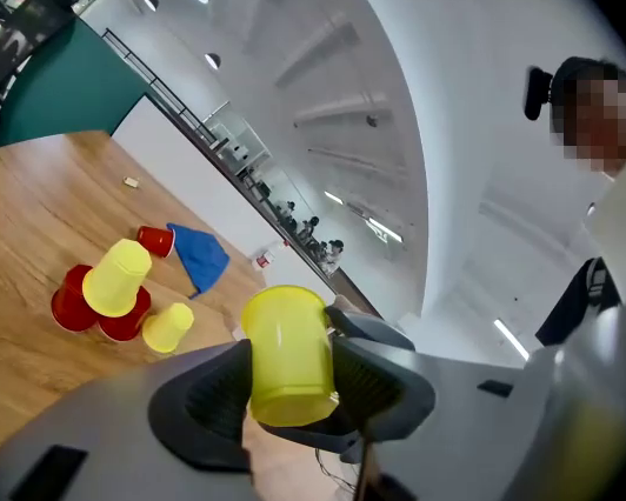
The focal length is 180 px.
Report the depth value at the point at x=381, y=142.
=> 307.5 centimetres
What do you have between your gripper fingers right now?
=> A yellow cup.
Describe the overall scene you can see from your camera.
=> The view is tilted, showing a wooden table with several plastic cups and a blue cloth on it, and a gripper in the foreground. Behind the table is a large white room with ceiling lights and a few people in the distance. A person wearing a dark cap is partly visible at the right edge.
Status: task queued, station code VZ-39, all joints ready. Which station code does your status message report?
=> The station code is VZ-39.
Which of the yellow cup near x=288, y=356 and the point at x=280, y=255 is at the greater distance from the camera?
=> the point at x=280, y=255
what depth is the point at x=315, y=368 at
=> 8.0 centimetres
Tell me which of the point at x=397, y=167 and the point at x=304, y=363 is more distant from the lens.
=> the point at x=397, y=167
